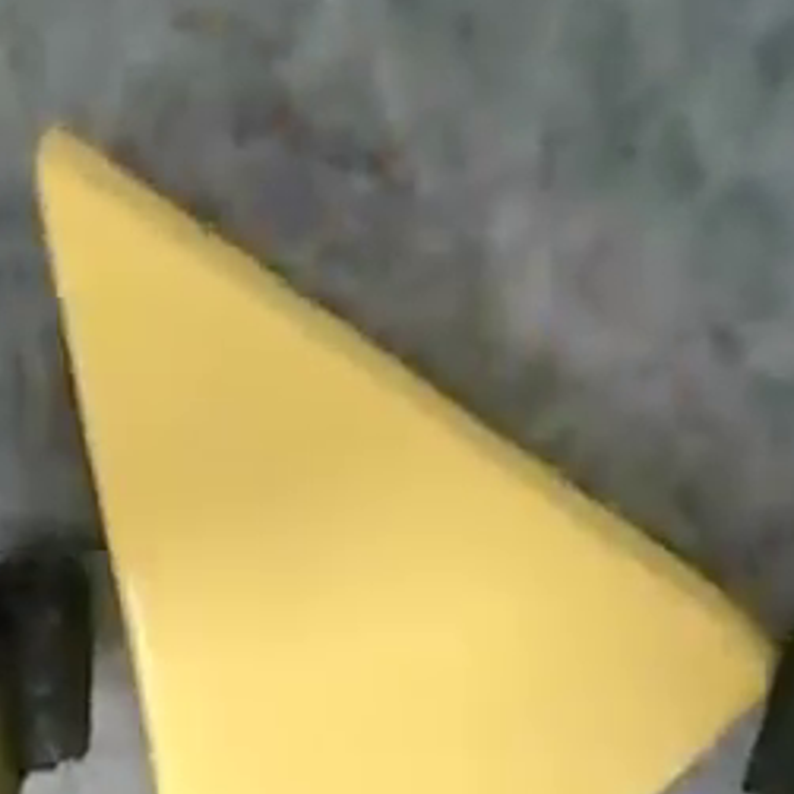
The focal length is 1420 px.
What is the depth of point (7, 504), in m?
0.114
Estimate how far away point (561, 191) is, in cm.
10.2
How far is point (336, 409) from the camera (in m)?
0.104
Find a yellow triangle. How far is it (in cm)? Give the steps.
Pixel: (428, 672)
Edges: (131, 630), (630, 528)
Span in pixels = √((630 - 131)² + (630 - 528)²) = 509 px
Real span ≈ 3.9 cm
Distance = focal length × real span / span in pixels = 1420 × 3.9 / 509 = 10.9 cm
